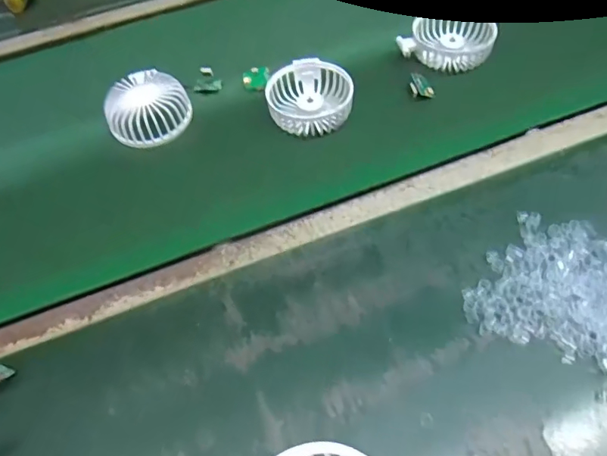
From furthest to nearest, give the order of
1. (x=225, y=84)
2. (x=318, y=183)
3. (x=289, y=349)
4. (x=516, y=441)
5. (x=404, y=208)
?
(x=225, y=84) > (x=318, y=183) > (x=404, y=208) > (x=289, y=349) > (x=516, y=441)

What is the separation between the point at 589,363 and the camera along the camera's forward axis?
36.2 centimetres

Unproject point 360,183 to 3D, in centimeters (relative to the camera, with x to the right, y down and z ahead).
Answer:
(5.6, -4.3, 50.6)

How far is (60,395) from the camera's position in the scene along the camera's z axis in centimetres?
37.6

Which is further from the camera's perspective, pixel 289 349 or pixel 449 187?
pixel 449 187

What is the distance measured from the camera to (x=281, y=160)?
526 millimetres

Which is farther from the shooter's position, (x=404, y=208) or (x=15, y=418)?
(x=404, y=208)

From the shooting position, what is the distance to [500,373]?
14.29 inches

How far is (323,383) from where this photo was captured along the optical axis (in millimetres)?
368

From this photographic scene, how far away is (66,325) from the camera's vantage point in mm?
413

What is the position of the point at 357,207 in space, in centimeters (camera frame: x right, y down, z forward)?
(4.8, -1.9, 46.1)

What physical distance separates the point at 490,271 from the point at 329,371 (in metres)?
0.15

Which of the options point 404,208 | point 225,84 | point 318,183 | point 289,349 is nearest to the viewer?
point 289,349

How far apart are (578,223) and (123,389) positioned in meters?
0.38

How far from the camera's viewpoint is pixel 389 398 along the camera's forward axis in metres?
0.36

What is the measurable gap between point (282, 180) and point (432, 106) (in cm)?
17.4

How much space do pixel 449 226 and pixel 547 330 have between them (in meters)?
0.11

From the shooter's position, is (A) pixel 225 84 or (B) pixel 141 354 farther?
(A) pixel 225 84

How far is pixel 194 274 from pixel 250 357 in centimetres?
9.1

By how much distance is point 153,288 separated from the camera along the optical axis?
42.5 centimetres

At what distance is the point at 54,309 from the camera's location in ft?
1.39

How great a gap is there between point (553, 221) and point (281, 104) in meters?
0.28

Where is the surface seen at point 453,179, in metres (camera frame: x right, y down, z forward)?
(0.137, -0.045, 0.470)
